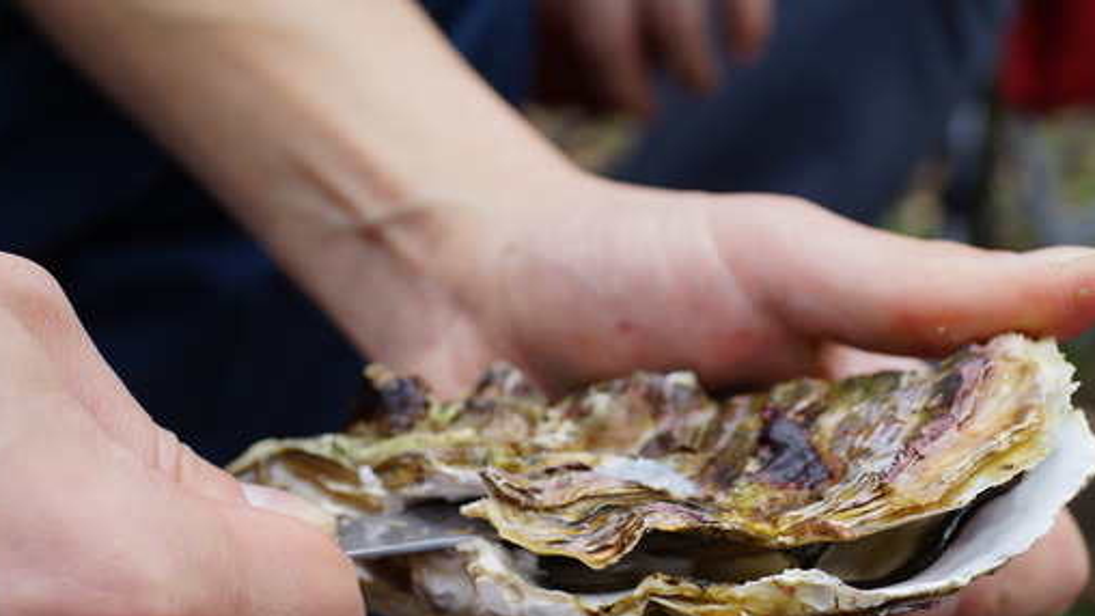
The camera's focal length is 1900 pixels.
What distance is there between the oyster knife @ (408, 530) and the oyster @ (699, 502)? 4.7 cm
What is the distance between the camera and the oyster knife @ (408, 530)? 30.4 cm
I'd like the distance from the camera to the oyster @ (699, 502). 29.6 cm
